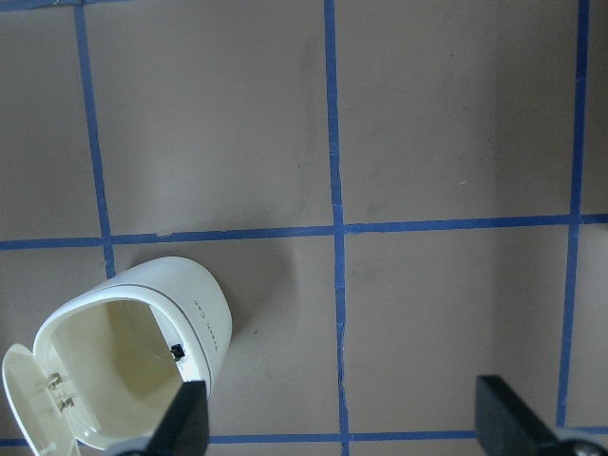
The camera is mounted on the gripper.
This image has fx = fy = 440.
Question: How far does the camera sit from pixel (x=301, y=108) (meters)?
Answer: ~0.428 m

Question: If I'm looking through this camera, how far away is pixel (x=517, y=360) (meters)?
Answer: ~0.469 m

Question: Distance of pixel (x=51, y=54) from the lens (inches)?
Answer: ~16.7 in

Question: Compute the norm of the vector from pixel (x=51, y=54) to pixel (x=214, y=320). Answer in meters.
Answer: ~0.303 m

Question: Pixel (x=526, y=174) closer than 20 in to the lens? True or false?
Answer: true

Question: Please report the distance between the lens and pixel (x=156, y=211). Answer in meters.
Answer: ~0.452 m

